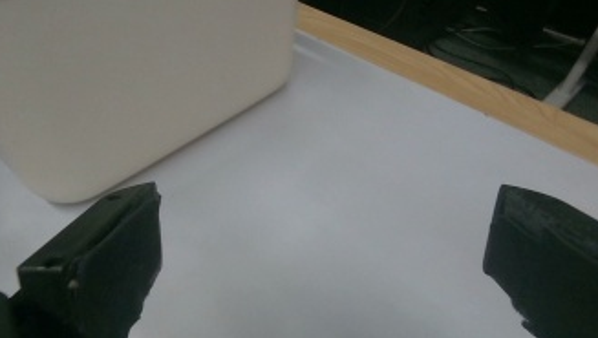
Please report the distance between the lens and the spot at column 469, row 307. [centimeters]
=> roughly 23.4 cm
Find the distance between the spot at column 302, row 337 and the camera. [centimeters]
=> roughly 21.5 cm
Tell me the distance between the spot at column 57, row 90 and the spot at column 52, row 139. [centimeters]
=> roughly 3.2 cm
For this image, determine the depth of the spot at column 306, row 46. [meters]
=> roughly 0.446 m
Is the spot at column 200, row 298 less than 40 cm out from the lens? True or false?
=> true
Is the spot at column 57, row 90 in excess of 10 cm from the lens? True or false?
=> true
